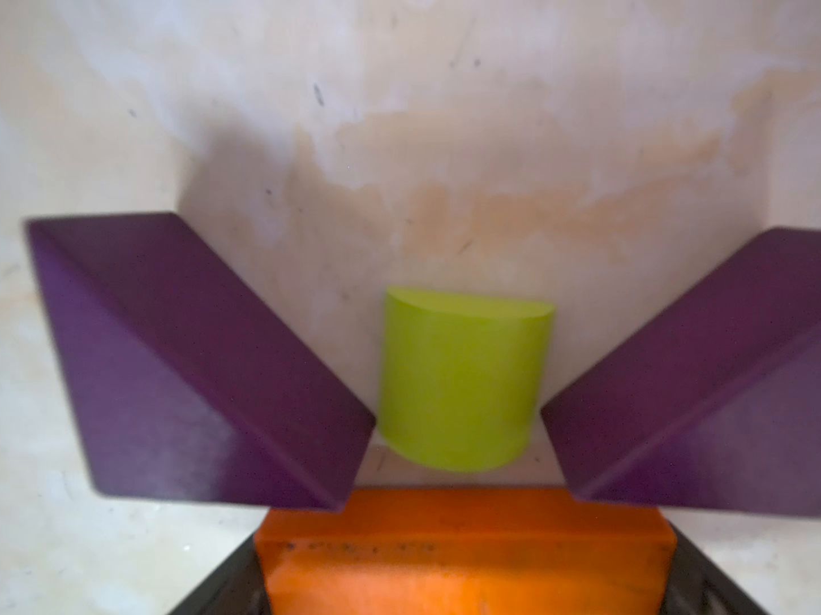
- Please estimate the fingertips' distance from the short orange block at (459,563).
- 16 millimeters.
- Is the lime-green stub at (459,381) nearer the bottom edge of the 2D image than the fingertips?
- Nope.
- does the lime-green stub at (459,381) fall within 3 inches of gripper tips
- Yep.
